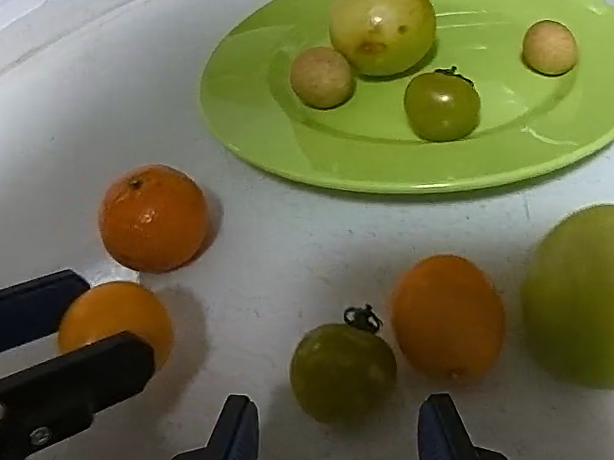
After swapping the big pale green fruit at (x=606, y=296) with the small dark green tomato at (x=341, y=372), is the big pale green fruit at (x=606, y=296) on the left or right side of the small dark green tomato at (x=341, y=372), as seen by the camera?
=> Left
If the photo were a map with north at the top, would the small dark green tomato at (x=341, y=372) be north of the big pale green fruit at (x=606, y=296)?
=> No
